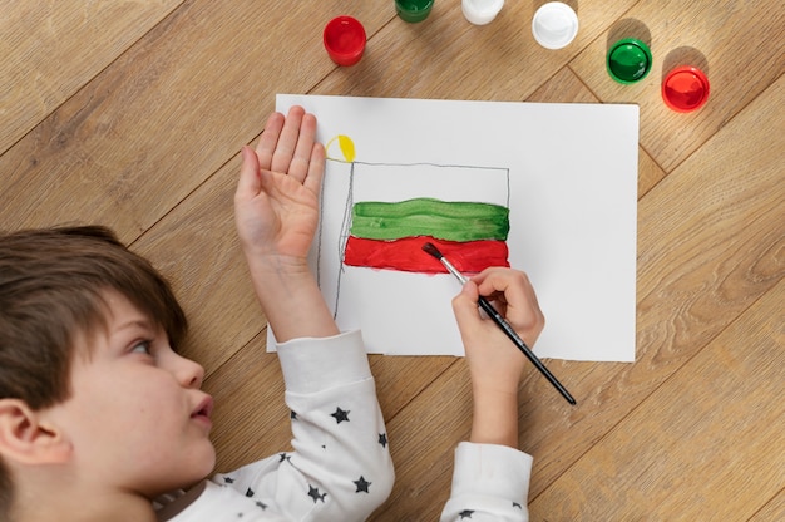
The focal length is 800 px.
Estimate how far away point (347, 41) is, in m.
0.94
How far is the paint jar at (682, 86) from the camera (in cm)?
93.8
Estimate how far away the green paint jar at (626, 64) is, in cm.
94.0
